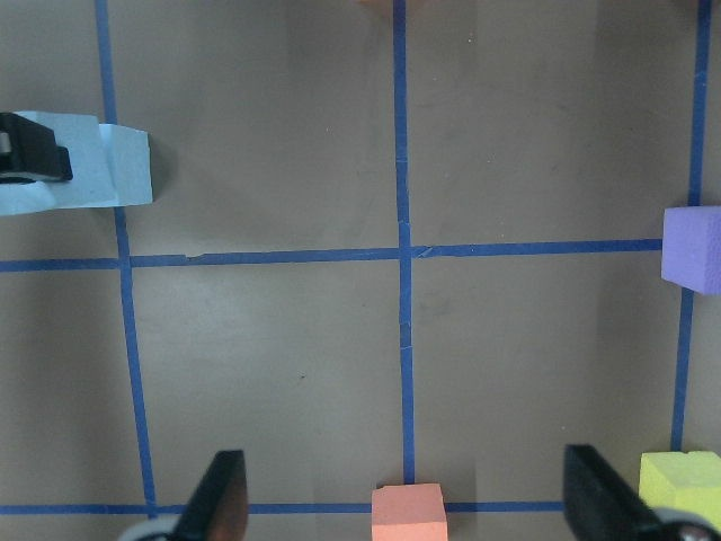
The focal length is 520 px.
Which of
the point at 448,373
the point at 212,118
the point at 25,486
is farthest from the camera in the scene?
the point at 25,486

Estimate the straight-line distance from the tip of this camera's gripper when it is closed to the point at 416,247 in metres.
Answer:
0.29

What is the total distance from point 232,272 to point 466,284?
0.20m

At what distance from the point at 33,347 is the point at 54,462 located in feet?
0.37

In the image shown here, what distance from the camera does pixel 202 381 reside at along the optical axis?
0.47m

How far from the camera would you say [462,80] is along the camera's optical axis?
41.2cm

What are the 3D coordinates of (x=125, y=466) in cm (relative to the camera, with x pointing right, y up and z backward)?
(-22.0, -18.0, -48.6)

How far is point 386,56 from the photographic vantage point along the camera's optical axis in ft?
1.35

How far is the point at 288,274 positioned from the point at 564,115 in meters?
0.26

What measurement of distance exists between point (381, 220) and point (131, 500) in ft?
1.16

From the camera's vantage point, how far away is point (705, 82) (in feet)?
1.32

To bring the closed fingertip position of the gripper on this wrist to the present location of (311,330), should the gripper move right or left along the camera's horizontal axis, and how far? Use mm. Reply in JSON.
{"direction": "left", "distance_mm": 56}

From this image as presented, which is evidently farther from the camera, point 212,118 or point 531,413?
point 531,413

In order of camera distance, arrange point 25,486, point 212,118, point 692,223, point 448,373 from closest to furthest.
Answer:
point 692,223 → point 212,118 → point 448,373 → point 25,486

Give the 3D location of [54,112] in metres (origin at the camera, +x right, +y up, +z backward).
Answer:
(-0.254, 0.133, -0.431)

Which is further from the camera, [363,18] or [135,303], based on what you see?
[135,303]

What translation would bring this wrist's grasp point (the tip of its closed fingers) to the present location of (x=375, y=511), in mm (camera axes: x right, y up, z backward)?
(-1, -142, -276)

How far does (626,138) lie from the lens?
414mm

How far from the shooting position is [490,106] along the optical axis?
41.4 centimetres

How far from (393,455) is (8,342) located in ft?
1.19

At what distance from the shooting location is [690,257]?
1.270ft

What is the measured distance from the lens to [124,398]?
474 mm

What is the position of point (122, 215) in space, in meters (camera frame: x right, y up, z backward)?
(-0.204, 0.048, -0.444)

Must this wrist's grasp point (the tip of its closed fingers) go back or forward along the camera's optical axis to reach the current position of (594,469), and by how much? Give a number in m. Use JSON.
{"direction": "back", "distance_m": 0.032}

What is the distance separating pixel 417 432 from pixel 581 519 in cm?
34.2

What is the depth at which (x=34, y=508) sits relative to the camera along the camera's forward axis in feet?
1.64
